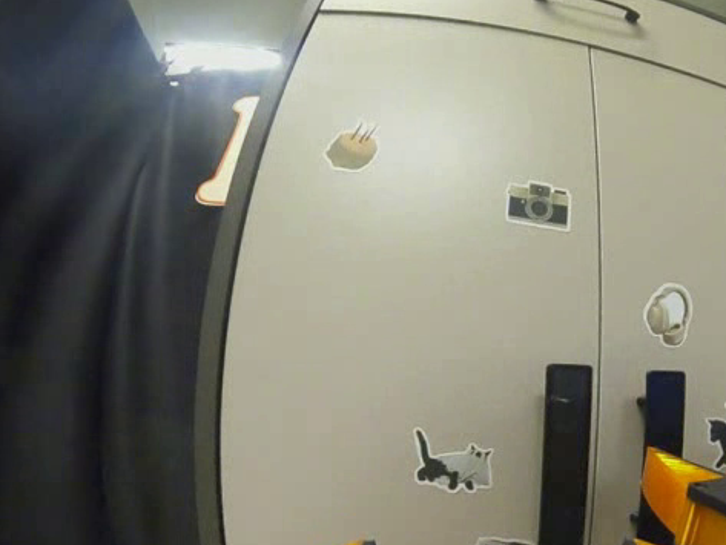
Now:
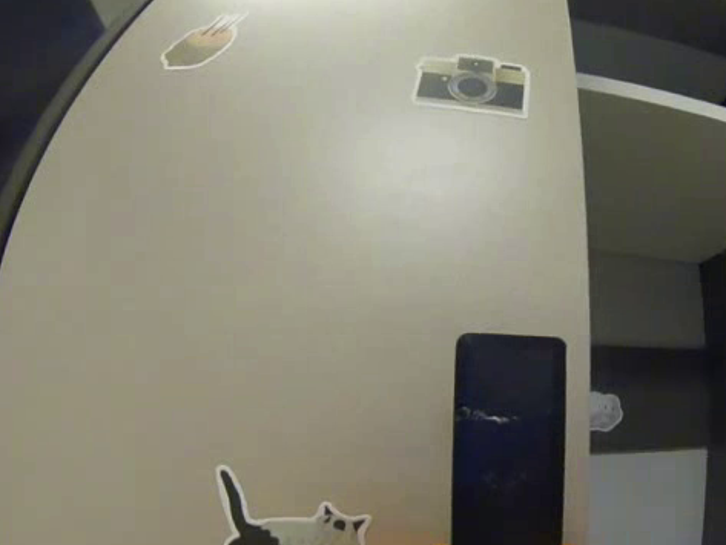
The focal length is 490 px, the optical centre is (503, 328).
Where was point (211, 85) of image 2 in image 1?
[369, 189]
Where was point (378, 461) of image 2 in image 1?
[496, 424]
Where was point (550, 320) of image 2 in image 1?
[585, 363]
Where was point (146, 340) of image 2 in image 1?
[362, 364]
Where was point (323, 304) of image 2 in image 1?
[467, 345]
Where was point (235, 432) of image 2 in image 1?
[421, 412]
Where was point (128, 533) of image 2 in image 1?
[347, 475]
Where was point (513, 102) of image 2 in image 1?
[561, 219]
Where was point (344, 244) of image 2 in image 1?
[476, 313]
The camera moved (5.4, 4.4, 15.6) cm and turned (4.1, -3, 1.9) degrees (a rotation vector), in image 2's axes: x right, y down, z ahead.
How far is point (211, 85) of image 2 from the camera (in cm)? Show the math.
In image 1: (369, 189)
Lens distortion: too large to triangulate
Estimated depth ≈ 16.5 cm
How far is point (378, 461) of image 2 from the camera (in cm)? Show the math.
In image 1: (496, 424)
Lens distortion: too large to triangulate
Estimated depth ≈ 14.6 cm
